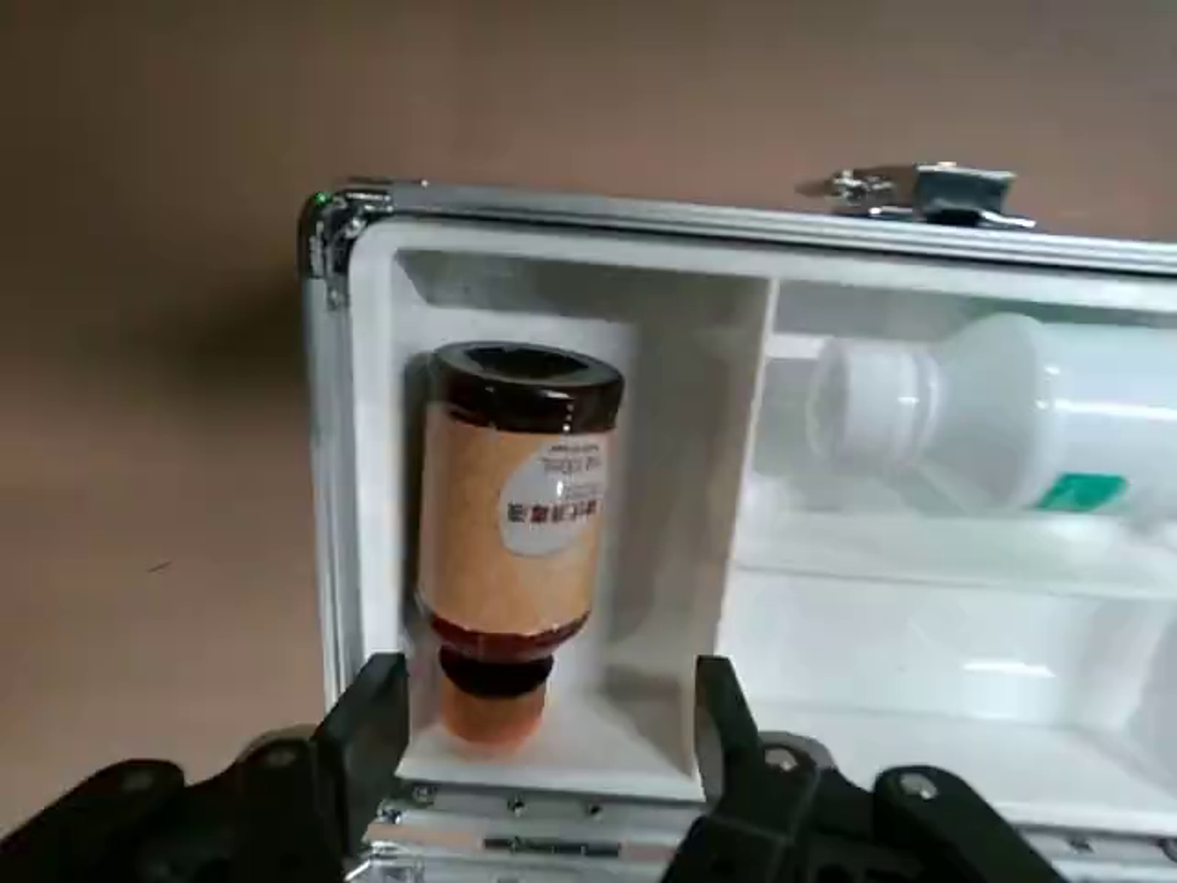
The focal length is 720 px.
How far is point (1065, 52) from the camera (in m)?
0.229
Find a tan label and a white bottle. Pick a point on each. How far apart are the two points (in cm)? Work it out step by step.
Tan label: pixel (512, 497), depth ≈ 15.2 cm
White bottle: pixel (1019, 412), depth ≈ 14.7 cm
Offset across the image ≈ 10.7 cm
Depth offset = 15.2 − 14.7 = 0.5 cm
Straight-line distance = √(offset across the image² + depth offset²) = √(10.7² + 0.5²) = 10.7 cm
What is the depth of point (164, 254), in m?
0.255
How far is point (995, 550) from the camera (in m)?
0.183
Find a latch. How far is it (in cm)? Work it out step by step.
Position in the image: (949, 194)
Edge pixels: (916, 221), (920, 164)
Span in pixels = √((920 − 916)² + (221 − 164)²) = 57 px
Physical span ≈ 1.0 cm
Distance = focal length × physical span / span in pixels = 720 × 1.0 / 57 = 12.6 cm
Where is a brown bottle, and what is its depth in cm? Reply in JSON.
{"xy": [521, 414], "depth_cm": 14.7}
